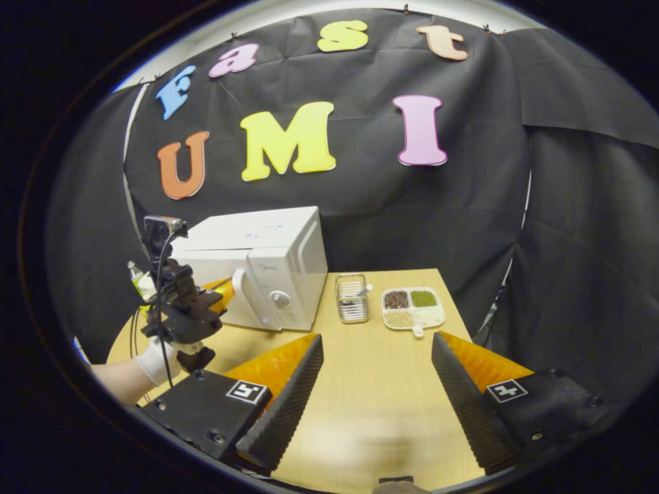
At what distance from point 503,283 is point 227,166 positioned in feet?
4.323

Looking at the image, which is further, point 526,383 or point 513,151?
point 513,151

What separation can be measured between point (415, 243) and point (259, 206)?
61.2 centimetres

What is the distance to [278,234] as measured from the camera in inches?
19.36

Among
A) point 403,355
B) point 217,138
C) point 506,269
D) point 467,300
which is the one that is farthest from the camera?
point 467,300

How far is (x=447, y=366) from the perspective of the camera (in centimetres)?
9.3

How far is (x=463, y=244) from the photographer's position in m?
0.735

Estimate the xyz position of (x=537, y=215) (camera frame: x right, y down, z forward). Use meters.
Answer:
(0.771, -0.147, 0.545)

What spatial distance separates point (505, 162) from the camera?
0.560 m

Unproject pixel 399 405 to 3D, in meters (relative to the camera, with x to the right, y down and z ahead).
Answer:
(0.108, 0.326, 0.284)

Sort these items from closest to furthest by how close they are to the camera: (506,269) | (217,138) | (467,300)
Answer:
(217,138) < (506,269) < (467,300)

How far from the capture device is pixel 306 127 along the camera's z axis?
659mm

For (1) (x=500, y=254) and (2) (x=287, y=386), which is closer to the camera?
(2) (x=287, y=386)

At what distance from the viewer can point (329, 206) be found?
0.764 metres

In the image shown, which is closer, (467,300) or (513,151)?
(513,151)

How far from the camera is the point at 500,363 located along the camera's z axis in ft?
0.234

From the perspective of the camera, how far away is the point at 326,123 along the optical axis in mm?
644

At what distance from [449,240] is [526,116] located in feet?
2.299

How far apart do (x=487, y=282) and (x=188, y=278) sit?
41.84 inches

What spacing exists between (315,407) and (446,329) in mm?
355

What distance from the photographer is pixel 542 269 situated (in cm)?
52.5

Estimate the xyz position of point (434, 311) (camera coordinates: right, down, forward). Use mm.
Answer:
(259, 185, 484)

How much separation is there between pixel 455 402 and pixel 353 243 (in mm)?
746
